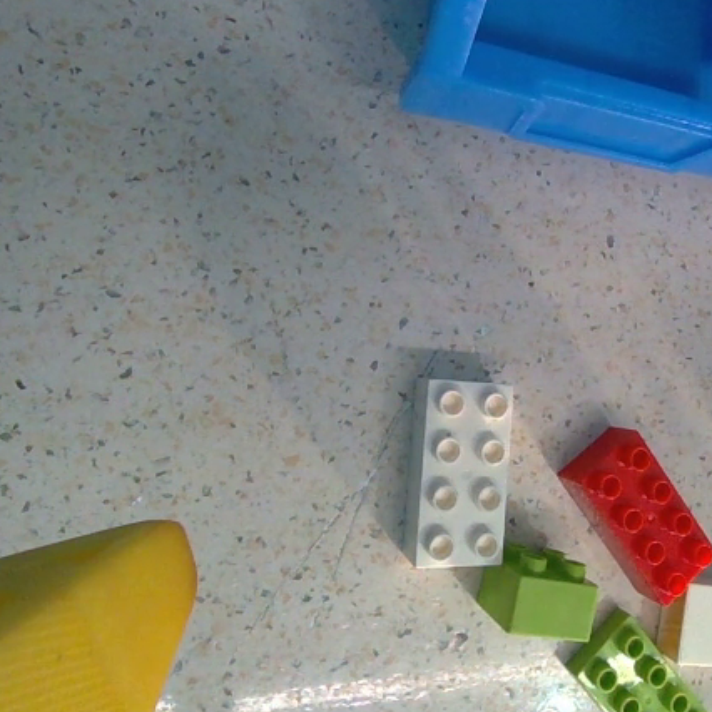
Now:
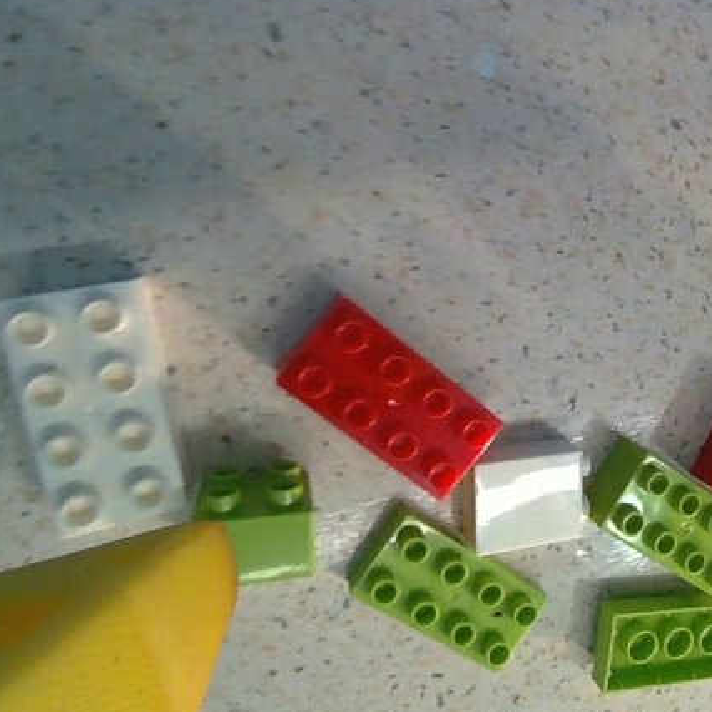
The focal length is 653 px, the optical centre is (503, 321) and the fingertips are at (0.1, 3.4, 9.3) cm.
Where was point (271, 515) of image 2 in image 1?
[570, 582]
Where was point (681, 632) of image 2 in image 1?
out of view
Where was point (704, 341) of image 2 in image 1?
out of view
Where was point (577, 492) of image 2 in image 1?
out of view
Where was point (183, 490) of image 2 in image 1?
[502, 550]
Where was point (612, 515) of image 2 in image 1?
out of view
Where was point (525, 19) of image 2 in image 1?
out of view
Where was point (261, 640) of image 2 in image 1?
[492, 706]
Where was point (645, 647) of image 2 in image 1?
out of view
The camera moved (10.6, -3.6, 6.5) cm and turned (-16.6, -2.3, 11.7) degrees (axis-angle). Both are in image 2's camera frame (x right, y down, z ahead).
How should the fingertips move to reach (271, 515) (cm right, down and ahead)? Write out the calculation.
In image 1: (570, 582)
Lens distortion: small
With the camera's turn undone = (570, 582) rotated by (16.6, 2.3, -11.7) degrees = (621, 362)
Shift in x = 621 - 271 = 350 px
Pixels from centre = 621 - 503 = 118 px
Depth = (focal length * move right - pixels from centre * move ahead) / shift = (653 * 10.6 - 118 * 6.5) / 350 = (6921.8 - 767) / 350 = 6154.8 / 350 = 17.6 cm
Right of the camera = (x - centre x) * depth / focal length = (271 - 503) * 17.6 / 653 = -6.3 cm
Down from the camera = (y - centre y) * depth / focal length = (515 - 321) * 17.6 / 653 = 5.2 cm
From the fingertips = (right, down, depth) - fingertips = (-6.3, 5.2, 17.6) - (0.1, 3.4, 9.3) = (-6.4, 1.8, 8.3) cm
Would closing now pinch that exact spot? no
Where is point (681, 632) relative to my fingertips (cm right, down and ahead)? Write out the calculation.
In image 1: out of view, so can't triangulate
Depth by eye: about 25.2 cm
Right of the camera = (x - centre x) * depth / focal length = (681 - 503) * 25.2 / 653 = 6.9 cm
Down from the camera = (y - centre y) * depth / focal length = (632 - 321) * 25.2 / 653 = 12.0 cm
From the fingertips = (right, down, depth) - fingertips = (6.9, 12.0, 25.2) - (0.1, 3.4, 9.3) = (6.8, 8.6, 15.9) cm
Would closing now pinch that exact spot? no
